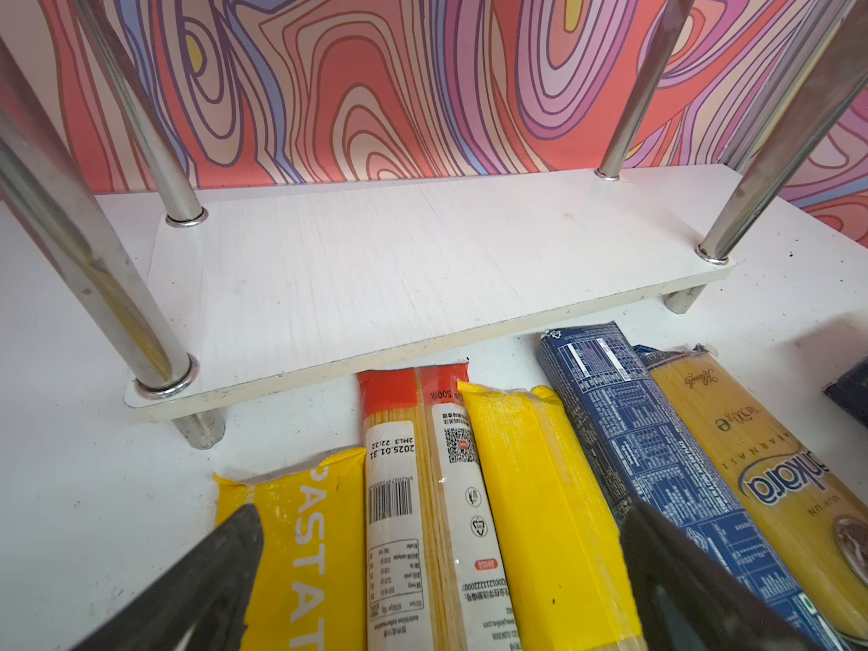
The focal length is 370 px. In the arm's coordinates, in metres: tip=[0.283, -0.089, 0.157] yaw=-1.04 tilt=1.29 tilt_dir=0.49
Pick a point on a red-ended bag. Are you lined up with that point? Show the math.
Red-ended bag: pixel (423, 484)
Spot straight below the gripper: (408, 624)
Gap right in the picture ≈ 0.006 m
Gap up in the picture ≈ 0.064 m
Picture right, in the arm's axes = (cos(yaw), sin(yaw)) = (cos(-1.04), sin(-1.04)) = (0.506, -0.862)
Picture up, in the arm's axes = (-sin(yaw), cos(yaw)) = (0.862, 0.506)
Move = gap right × picture right + gap up × picture up = 0.006 × (0.506, -0.862) + 0.064 × (0.862, 0.506) = (0.058, 0.027) m
Goal = tip + move = (0.283, -0.089) + (0.058, 0.027) = (0.341, -0.062) m
Length of the move = √(0.058² + 0.027²) = 0.064 m
Lined up (within 0.02 m)? 0.064 ≥ 0.02, so no
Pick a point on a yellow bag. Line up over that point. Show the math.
Yellow bag: pixel (304, 541)
Spot straight below the gripper: (408, 624)
Gap right in the picture ≈ -0.057 m
Gap up in the picture ≈ 0.033 m
Picture right, in the arm's axes = (cos(yaw), sin(yaw)) = (cos(-1.04), sin(-1.04)) = (0.506, -0.862)
Picture up, in the arm's axes = (-sin(yaw), cos(yaw)) = (0.862, 0.506)
Move = gap right × picture right + gap up × picture up = -0.057 × (0.506, -0.862) + 0.033 × (0.862, 0.506) = (0.000, 0.066) m
Goal = tip + move = (0.283, -0.089) + (0.000, 0.066) = (0.283, -0.023) m
Length of the move = √(0.000² + 0.066²) = 0.066 m
Lined up already (within 0.02 m)? 0.066 ≥ 0.02, so no
